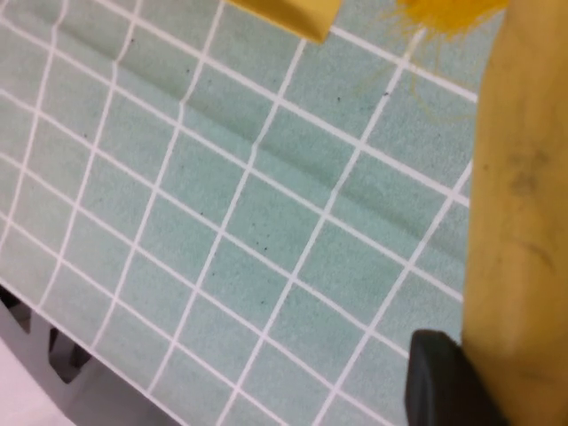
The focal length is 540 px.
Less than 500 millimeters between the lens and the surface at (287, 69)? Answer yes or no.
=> Yes.
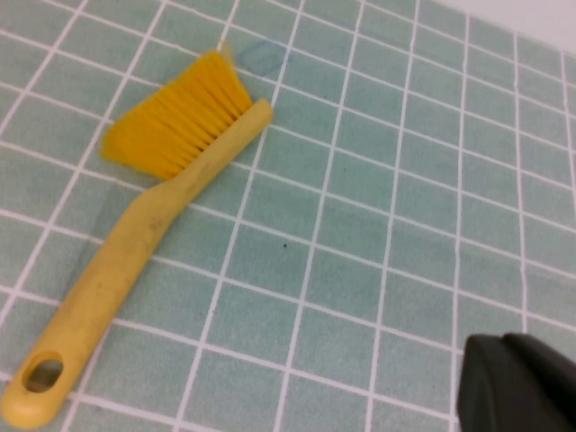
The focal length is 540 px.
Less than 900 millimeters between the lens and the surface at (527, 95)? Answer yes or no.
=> Yes.
